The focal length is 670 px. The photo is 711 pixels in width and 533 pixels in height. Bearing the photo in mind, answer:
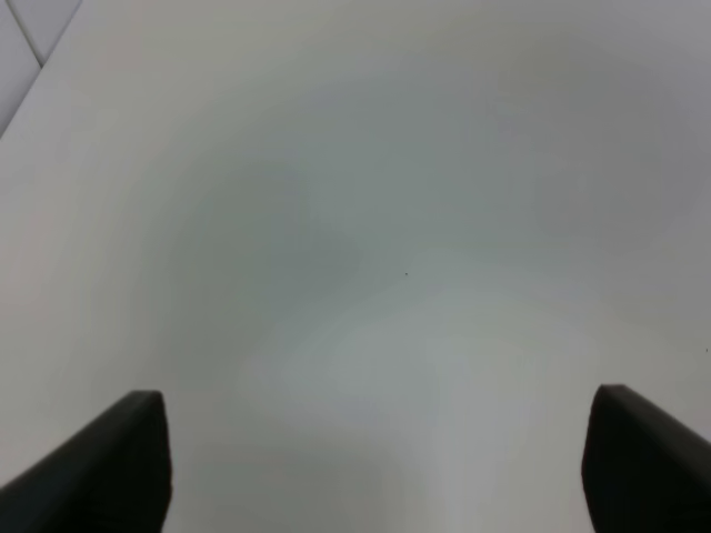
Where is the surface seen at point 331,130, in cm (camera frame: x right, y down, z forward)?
(-2.3, -10.6, 51.0)

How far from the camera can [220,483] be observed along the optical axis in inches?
14.46

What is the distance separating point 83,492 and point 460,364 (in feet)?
1.09

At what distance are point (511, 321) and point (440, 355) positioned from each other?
2.04 inches

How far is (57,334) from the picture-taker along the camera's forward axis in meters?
0.42

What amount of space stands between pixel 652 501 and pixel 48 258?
16.99 inches

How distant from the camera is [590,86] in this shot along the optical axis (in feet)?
1.74

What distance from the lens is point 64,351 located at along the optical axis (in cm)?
41.2

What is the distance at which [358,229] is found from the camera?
462mm

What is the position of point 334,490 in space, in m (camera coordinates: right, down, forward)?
(-0.014, 0.118, 0.365)

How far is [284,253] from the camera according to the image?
0.45 metres

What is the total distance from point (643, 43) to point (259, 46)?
1.031 feet

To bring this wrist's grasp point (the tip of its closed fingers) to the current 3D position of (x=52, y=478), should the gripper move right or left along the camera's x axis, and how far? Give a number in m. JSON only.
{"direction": "left", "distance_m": 0.044}

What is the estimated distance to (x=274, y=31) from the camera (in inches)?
22.46

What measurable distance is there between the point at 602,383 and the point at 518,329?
0.188 ft

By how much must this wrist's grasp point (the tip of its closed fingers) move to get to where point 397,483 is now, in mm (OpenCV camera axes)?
(16, 85, 243)

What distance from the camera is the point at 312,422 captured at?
38.7 centimetres

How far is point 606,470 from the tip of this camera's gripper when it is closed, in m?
0.04

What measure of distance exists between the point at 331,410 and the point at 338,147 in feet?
0.67

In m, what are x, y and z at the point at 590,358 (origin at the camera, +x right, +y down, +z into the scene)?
(0.138, 0.053, 0.409)

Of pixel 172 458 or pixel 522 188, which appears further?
pixel 522 188

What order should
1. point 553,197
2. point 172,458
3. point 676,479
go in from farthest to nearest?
point 553,197 → point 172,458 → point 676,479

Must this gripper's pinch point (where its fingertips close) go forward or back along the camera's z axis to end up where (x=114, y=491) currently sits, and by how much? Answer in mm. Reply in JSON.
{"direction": "back", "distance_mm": 24}

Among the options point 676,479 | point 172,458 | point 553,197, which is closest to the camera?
point 676,479

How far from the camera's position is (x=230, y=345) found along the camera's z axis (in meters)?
0.41
